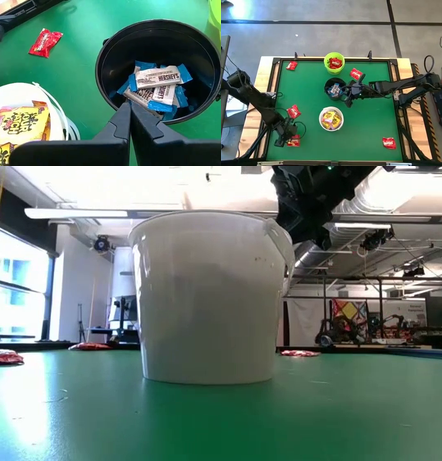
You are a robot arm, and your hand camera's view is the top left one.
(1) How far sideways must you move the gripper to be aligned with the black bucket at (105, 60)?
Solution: left: 2.7 centimetres
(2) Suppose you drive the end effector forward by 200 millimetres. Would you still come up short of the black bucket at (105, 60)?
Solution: no
